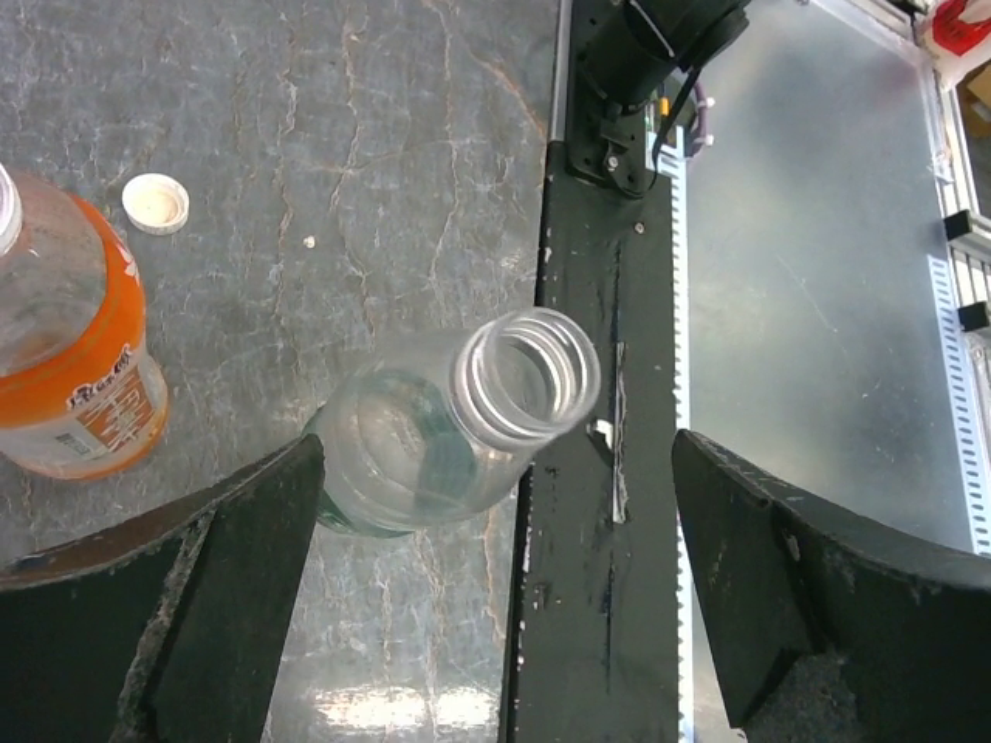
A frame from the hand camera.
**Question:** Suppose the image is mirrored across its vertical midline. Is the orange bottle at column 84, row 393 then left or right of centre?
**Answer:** Right

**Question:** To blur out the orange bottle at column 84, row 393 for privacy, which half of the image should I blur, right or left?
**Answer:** Left

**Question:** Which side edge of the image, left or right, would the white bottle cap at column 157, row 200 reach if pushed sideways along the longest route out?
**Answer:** Right

